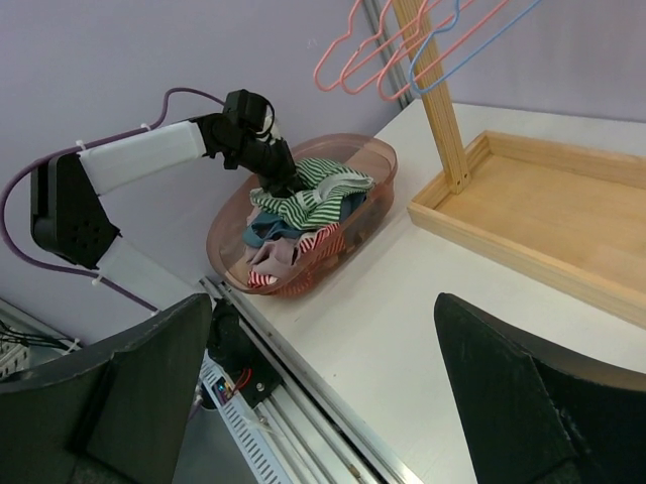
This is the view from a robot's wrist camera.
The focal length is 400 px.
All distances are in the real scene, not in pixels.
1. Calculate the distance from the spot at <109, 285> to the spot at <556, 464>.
55cm.
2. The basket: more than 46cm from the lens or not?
Yes.
